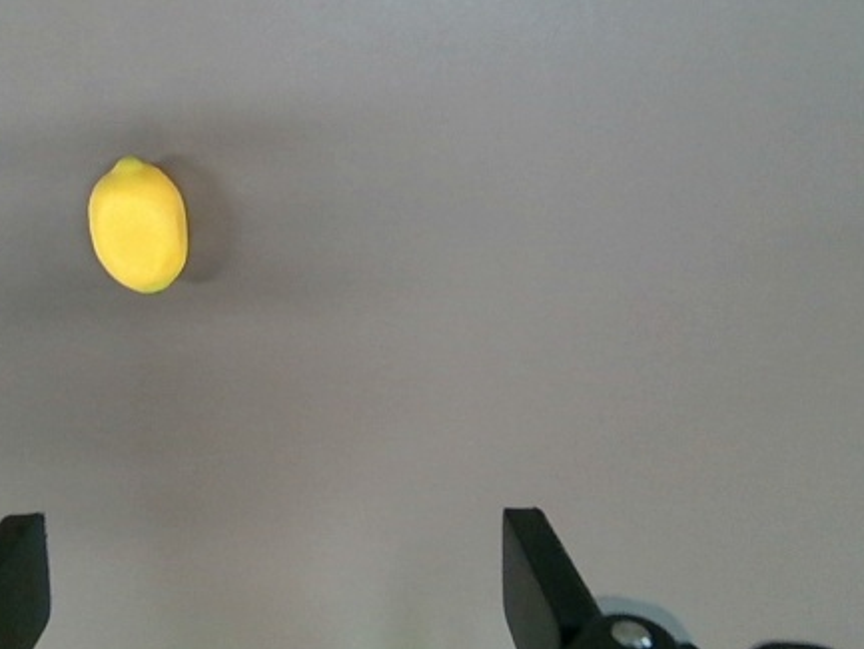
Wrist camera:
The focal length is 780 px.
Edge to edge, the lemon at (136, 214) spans 2.4 inches.
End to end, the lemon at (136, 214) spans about 3.4 inches.
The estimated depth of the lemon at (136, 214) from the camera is 19.5 inches.
